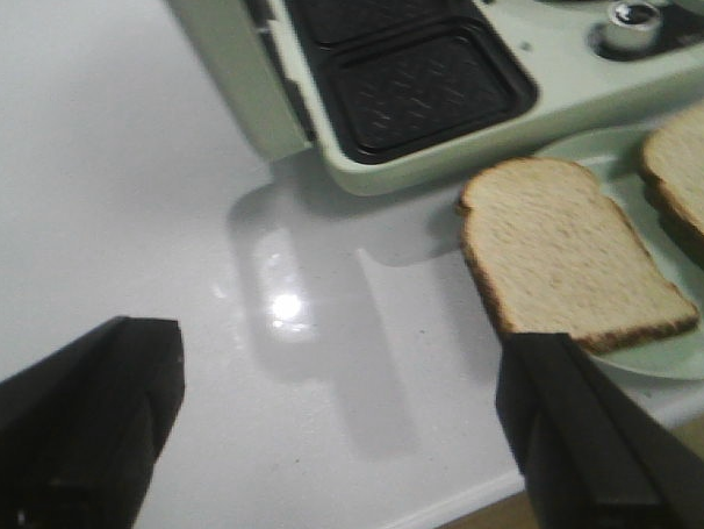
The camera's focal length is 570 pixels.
point (126, 312) depth from viewpoint:
16 inches
further back: point (360, 147) or point (541, 328):
point (360, 147)
distant one of point (418, 97), point (137, 164):
point (137, 164)
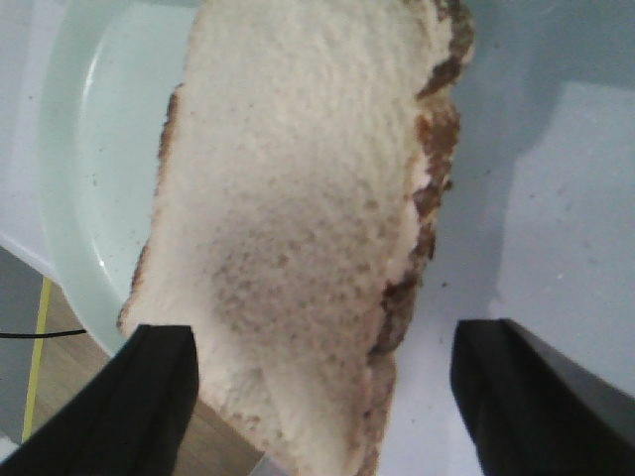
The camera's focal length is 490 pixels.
point (237, 66) depth from viewpoint:
6 inches
further back: point (34, 184) or point (167, 165):
point (34, 184)
distant one of point (482, 72), point (424, 237):
point (482, 72)
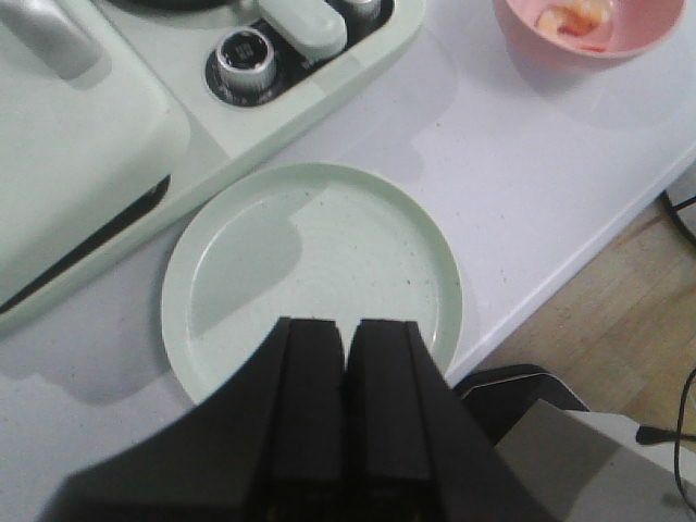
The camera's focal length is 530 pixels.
point (526, 30) depth from viewpoint:
14 inches
further back: point (626, 144) or point (193, 67):
point (626, 144)
distant one of point (73, 91), point (349, 423):
point (73, 91)
